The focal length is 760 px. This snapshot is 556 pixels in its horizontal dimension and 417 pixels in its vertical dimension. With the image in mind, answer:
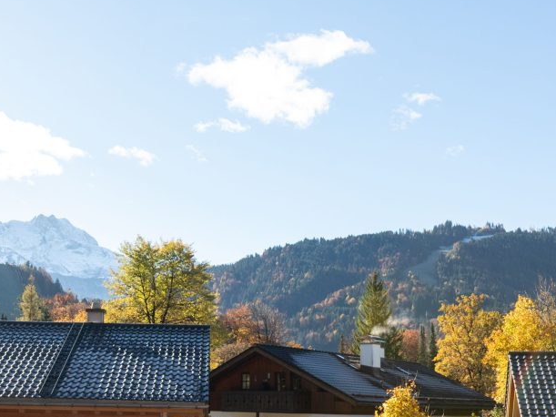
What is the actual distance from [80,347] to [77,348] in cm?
11

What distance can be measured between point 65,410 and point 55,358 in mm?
2411

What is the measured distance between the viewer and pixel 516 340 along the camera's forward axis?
5476 cm

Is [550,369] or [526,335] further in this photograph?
[526,335]

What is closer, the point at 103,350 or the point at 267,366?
the point at 103,350

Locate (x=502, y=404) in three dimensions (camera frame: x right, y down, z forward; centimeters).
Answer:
(1355, 1191, 4717)

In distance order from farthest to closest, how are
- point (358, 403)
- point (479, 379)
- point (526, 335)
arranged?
point (479, 379)
point (526, 335)
point (358, 403)

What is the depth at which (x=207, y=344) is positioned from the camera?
79.3ft

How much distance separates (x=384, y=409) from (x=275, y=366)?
10687mm

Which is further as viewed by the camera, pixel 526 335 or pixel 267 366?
pixel 526 335

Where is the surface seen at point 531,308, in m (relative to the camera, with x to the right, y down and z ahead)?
(19.79, 7.86, 61.52)

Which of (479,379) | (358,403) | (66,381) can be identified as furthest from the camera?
(479,379)

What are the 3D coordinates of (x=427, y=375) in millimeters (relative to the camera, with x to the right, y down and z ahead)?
(9342, 10535, 48686)

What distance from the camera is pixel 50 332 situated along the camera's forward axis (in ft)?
80.7

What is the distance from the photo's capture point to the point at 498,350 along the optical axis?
184ft

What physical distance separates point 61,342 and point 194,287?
111 feet

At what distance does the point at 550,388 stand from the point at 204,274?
1532 inches

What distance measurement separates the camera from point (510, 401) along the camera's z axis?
2472 centimetres

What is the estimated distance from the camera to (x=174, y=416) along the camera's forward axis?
75.2 feet

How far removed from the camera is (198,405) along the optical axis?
20351 mm

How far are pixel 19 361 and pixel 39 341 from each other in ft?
5.13

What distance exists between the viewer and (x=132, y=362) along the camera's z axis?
2266 centimetres

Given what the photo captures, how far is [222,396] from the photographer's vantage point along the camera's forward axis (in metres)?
39.6
